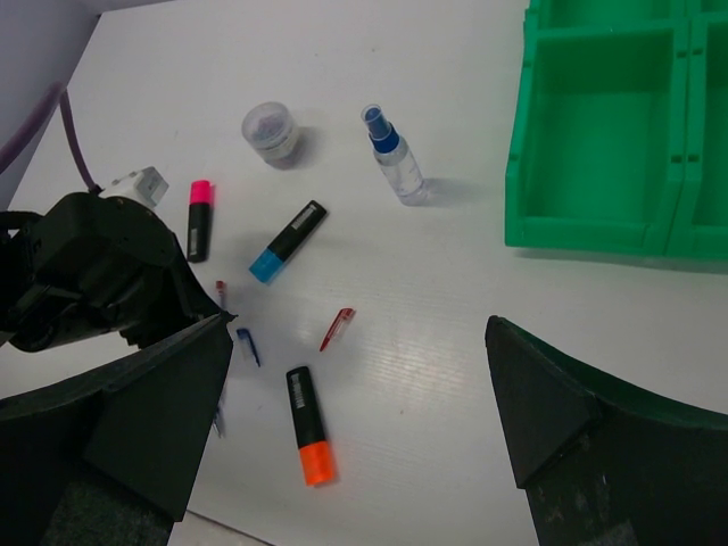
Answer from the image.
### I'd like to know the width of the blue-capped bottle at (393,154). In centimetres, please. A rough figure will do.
3 centimetres

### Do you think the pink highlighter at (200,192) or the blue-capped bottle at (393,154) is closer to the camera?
the blue-capped bottle

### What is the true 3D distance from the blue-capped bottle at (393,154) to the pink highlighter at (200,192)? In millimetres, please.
282 millimetres

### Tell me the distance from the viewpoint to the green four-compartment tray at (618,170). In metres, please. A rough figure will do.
0.40 metres

